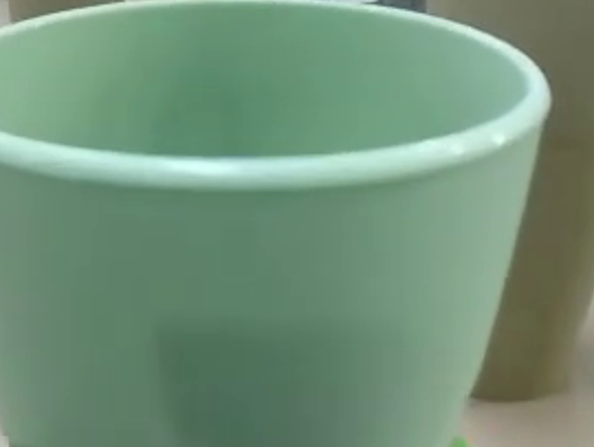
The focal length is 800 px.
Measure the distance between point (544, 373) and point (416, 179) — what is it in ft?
0.809

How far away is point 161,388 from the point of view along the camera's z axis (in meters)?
0.074

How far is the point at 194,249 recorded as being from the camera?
66mm

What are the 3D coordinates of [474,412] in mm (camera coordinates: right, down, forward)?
(68, 71, 289)

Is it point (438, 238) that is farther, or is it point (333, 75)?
point (333, 75)

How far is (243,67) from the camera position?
12.7 cm

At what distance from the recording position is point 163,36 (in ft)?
0.402

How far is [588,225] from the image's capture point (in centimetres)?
25.9

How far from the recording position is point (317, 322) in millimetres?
71

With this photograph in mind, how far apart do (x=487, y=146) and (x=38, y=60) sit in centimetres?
7.0

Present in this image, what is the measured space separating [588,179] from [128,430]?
0.685 feet

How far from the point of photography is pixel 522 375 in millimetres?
288

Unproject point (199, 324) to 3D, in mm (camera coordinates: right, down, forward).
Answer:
(-9, 9, 70)

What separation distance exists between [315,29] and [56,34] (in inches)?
1.62

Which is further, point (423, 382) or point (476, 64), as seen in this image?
point (476, 64)

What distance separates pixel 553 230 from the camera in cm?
25.8

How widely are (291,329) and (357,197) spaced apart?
0.54 inches

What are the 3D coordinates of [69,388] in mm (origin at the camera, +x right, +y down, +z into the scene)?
(-23, 17, 77)

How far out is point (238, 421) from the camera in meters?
0.076

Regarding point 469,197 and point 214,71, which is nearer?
point 469,197
